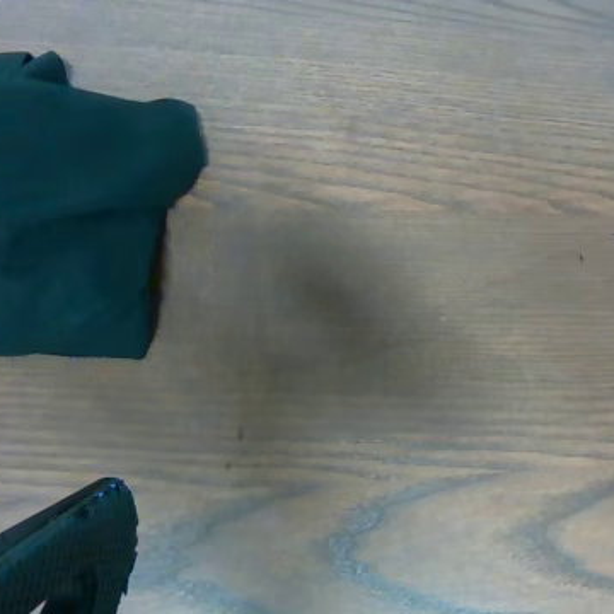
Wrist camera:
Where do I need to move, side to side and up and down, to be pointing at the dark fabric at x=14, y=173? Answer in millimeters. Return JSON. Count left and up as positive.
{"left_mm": 207, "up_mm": 5}

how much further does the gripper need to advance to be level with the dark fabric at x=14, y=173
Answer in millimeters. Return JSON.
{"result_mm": 235}

